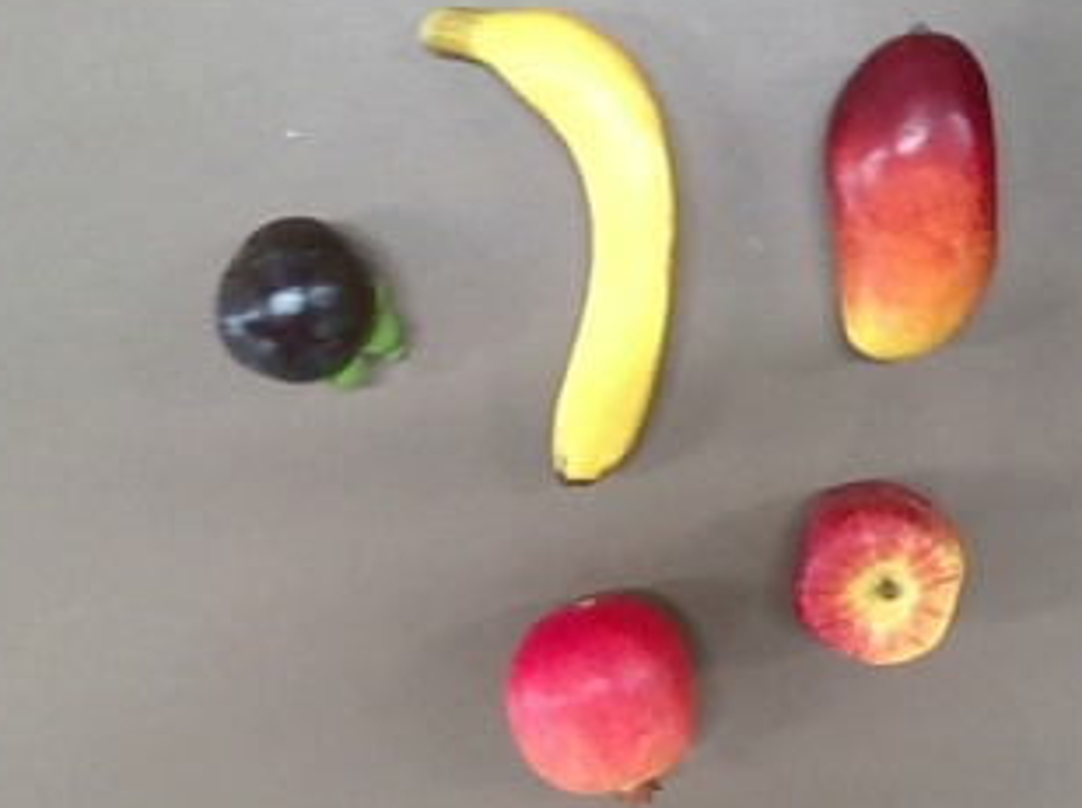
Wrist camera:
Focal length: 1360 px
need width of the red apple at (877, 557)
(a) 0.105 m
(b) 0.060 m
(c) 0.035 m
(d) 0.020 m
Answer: (b) 0.060 m
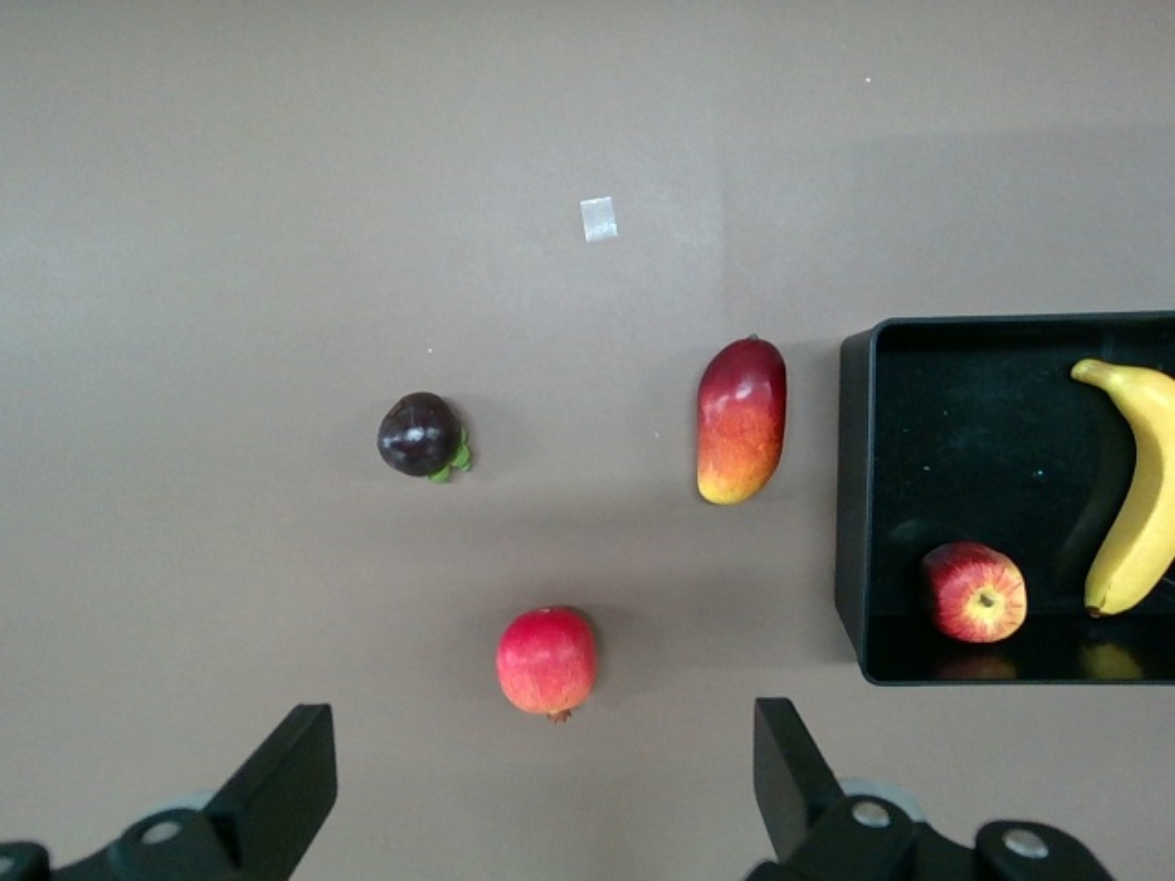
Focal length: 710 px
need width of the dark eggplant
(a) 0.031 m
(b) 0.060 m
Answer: (b) 0.060 m
